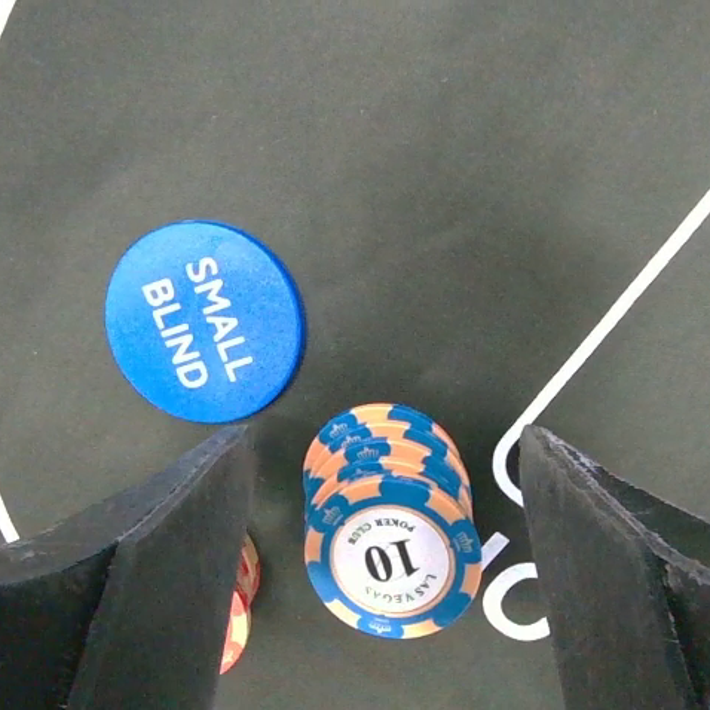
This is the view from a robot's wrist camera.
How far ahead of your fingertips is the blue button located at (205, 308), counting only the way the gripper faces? 3.0 centimeters
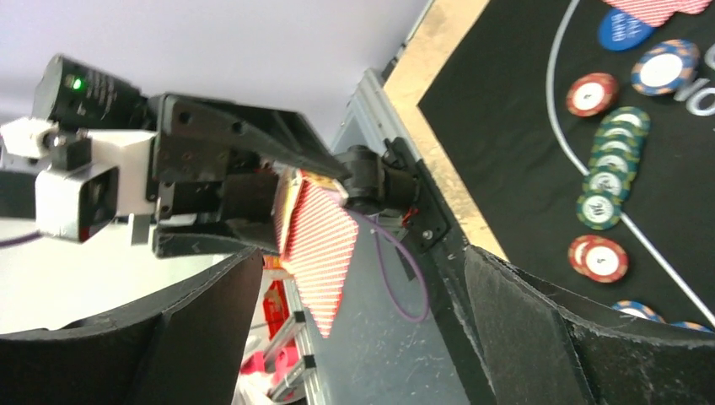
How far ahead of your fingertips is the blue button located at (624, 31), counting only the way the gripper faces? 27.7 centimeters
